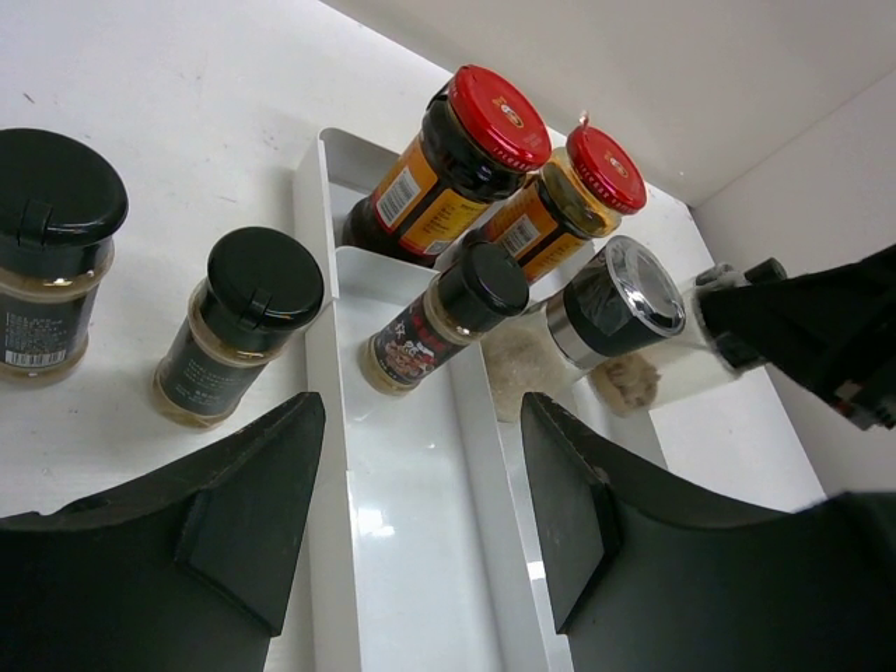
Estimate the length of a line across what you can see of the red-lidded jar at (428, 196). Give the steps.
Real size ≈ 12.1 cm
Edges: (378, 253), (521, 94)
Size in the image = √((521 − 378)² + (253 − 94)²) = 214 px
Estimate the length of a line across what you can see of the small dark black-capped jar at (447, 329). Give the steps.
Real size ≈ 3.4 cm
Edges: (423, 294), (462, 349)
Size in the image = √((462 − 423)² + (349 − 294)²) = 67 px
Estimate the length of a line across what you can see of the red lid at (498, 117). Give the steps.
Real size ≈ 6.3 cm
Edges: (455, 74), (544, 163)
Size in the image = √((544 − 455)² + (163 − 74)²) = 126 px
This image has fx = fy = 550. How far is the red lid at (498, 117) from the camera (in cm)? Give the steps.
Distance = focal length × real size / size in the image = 550 × 6.3 / 126 = 27.5 cm
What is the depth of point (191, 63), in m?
0.36
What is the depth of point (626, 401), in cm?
37.0
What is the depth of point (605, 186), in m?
0.32
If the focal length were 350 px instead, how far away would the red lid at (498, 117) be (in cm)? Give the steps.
Distance = focal length × real size / size in the image = 350 × 6.3 / 126 = 17.5 cm
